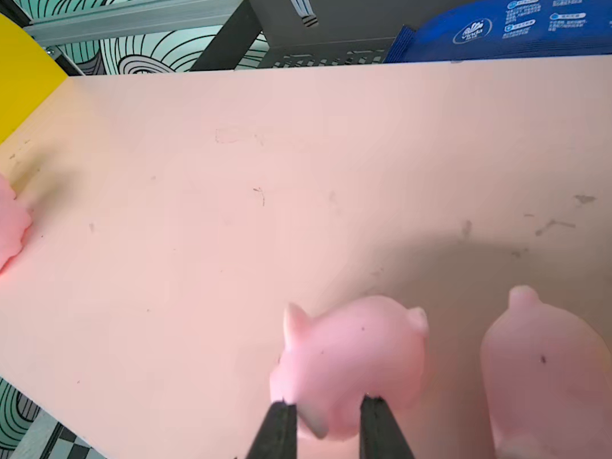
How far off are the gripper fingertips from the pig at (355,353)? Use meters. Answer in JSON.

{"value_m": 0.017}

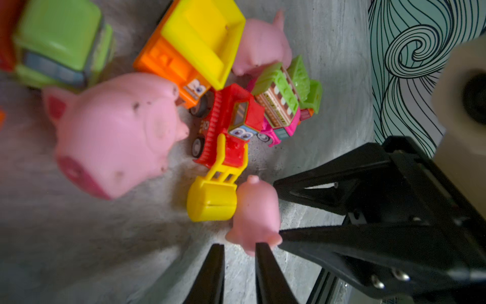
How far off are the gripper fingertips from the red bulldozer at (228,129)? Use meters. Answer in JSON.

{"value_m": 0.063}

